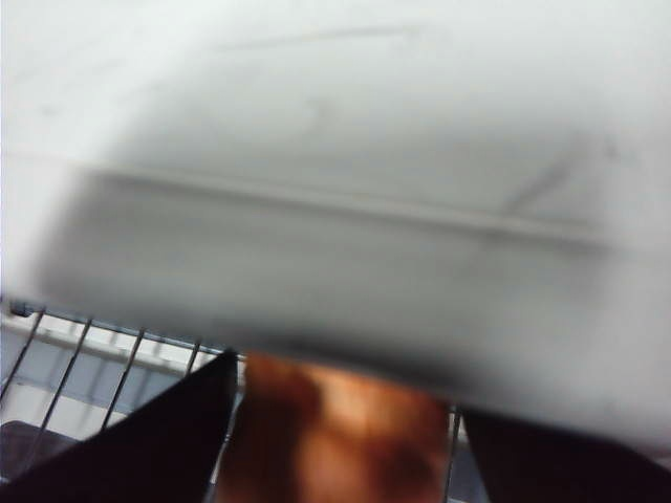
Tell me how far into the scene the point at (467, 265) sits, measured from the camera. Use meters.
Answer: Measured from the camera, the point at (467, 265) is 0.094 meters away.
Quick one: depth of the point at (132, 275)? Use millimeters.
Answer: The camera sees the point at (132, 275) at a depth of 103 millimeters.
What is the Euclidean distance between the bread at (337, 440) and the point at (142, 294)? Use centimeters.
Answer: The distance from the bread at (337, 440) to the point at (142, 294) is 5.3 centimeters.
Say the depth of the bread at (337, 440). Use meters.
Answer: The camera is separated from the bread at (337, 440) by 0.106 meters.
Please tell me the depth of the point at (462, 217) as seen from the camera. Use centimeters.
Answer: From where the picture was taken, the point at (462, 217) is about 9.4 centimeters away.
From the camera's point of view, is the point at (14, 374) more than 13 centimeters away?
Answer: yes
